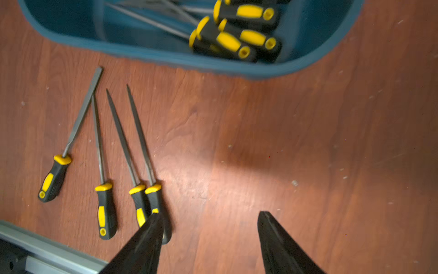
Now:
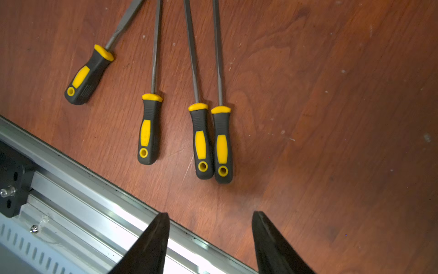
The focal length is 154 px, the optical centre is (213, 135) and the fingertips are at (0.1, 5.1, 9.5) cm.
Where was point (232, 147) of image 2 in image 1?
[168, 212]
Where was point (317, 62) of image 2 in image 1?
[211, 142]
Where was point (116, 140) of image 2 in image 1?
[84, 220]
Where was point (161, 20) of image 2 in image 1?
[99, 128]
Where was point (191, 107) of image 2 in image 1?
[131, 191]
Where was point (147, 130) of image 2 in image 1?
[102, 214]
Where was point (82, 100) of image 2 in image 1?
[53, 196]
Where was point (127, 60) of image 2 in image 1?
[81, 159]
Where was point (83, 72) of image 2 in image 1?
[48, 178]
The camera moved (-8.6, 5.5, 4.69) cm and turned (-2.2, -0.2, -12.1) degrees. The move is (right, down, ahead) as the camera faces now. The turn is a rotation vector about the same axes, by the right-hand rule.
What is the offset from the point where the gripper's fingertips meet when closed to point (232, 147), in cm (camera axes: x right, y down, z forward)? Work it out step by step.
In image 1: (168, 212)
Lens distortion: small
Without the rotation = (168, 212) rotated by (2.2, 0.2, 12.1) degrees = (155, 194)
Disparity in x = 155 - 232 = -77 px
Pixels from centre = 155 - 213 = -58 px
Depth = (focal length · move right - pixels from centre · move ahead) / disparity = (154 · (-8.6) - (-58) · 4.69) / (-77) = (-1324.4 - (-272.02)) / (-77) = -1052.38 / (-77) = 13.7 cm
Right of the camera = (x - centre x) · depth / focal length = (232 - 213) · 13.7 / 154 = 1.7 cm
Down from the camera = (y - centre y) · depth / focal length = (147 - 135) · 13.7 / 154 = 1.1 cm
From the fingertips = (right, down, depth) - fingertips = (1.7, 1.1, 13.7) - (0.1, 5.1, 9.5) = (1.6, -4.0, 4.2) cm
Between the fingers? no
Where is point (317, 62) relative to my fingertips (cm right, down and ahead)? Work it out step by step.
In image 1: (211, 142)
Lens distortion: small
Without the rotation = (211, 142) rotated by (2.2, 0.2, 12.1) degrees = (211, 136)
Disparity in x = 211 - 317 = -106 px
Pixels from centre = 211 - 213 = -2 px
Depth = (focal length · move right - pixels from centre · move ahead) / disparity = (154 · (-8.6) - (-2) · 4.69) / (-106) = (-1324.4 - (-9.38)) / (-106) = -1315.02 / (-106) = 12.4 cm
Right of the camera ≈ 8.5 cm
Down from the camera ≈ -5.5 cm
From the fingertips = (right, down, depth) - fingertips = (8.5, -5.5, 12.4) - (0.1, 5.1, 9.5) = (8.4, -10.6, 2.9) cm
Between the fingers? no
